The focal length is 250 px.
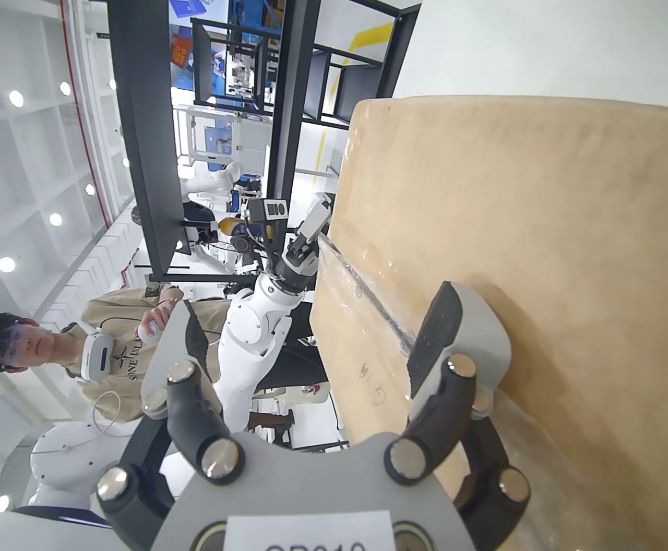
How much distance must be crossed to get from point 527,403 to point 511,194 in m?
0.071

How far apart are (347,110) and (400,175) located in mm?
1624

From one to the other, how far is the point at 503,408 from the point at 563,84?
0.272m

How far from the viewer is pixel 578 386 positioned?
6.8 centimetres

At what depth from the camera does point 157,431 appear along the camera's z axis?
0.072 meters

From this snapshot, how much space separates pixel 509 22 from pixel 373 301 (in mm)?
334

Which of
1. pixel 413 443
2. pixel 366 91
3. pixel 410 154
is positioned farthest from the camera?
pixel 366 91

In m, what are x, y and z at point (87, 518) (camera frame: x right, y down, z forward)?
(-0.361, 0.368, 0.332)

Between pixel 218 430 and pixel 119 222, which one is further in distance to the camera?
pixel 119 222

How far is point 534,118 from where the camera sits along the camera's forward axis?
74mm

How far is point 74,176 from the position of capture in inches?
144.43

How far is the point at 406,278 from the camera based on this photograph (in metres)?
0.136

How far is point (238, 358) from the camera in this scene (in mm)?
448

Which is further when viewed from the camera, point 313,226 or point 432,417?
point 313,226

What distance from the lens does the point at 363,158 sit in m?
0.176

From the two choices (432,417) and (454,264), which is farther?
(454,264)

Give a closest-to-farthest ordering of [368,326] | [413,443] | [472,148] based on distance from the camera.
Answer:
[413,443] → [472,148] → [368,326]

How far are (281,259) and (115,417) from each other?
2.694 ft

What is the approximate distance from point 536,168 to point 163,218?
770 mm

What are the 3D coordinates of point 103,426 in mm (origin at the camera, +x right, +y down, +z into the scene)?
(-390, 265, 416)

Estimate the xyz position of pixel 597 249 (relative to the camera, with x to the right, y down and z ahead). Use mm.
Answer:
(78, -7, 67)

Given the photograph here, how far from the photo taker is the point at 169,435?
0.074 meters

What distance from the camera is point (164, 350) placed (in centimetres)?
8.8
